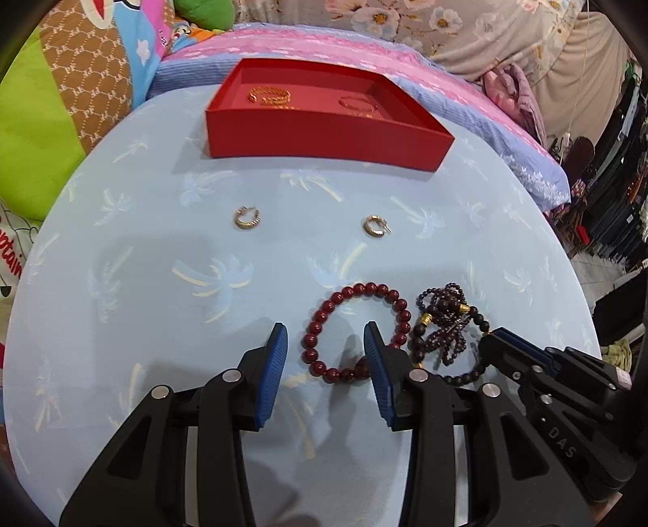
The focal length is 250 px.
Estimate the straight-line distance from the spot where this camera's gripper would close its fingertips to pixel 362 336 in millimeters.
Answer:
24

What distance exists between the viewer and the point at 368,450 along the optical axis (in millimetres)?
101

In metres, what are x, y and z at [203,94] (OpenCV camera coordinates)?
(-0.185, -0.259, 0.284)

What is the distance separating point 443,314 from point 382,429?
8.1 cm

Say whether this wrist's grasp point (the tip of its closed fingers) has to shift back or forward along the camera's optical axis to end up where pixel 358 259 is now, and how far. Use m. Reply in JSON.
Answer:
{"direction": "forward", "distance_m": 0.034}

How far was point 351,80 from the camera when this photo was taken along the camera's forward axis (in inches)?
13.35

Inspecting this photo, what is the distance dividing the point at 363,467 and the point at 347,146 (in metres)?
0.241

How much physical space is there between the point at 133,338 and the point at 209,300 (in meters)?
0.054

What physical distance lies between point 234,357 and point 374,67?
598 mm

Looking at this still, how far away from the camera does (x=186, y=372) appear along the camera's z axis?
0.106m

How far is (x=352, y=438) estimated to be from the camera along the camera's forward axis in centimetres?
10.4

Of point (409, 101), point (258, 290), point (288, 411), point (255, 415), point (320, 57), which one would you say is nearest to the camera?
point (255, 415)

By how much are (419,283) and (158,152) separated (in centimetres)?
26.6

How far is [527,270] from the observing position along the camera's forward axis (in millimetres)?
200

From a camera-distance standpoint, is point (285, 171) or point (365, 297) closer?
point (365, 297)

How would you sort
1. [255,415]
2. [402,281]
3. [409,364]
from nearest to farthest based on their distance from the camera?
[255,415] → [409,364] → [402,281]

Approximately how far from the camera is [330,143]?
20.5cm

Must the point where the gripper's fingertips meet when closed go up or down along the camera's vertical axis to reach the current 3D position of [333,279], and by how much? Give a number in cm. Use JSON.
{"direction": "up", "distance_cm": 2.5}

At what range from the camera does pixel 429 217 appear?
8.01 inches

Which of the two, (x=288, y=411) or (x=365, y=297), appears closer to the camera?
(x=288, y=411)

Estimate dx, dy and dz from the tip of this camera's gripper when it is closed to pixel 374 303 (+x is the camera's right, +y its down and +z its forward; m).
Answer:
(0.031, -0.010, 0.019)

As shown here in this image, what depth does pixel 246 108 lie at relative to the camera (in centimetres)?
16.2

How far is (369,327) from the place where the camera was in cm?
11.6

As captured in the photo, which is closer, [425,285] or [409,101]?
[425,285]

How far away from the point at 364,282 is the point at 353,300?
15mm

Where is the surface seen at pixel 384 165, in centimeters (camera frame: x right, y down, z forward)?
(6.1, -9.9, 23.4)

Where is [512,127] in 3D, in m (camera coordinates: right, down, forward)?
(0.638, -0.458, 0.566)
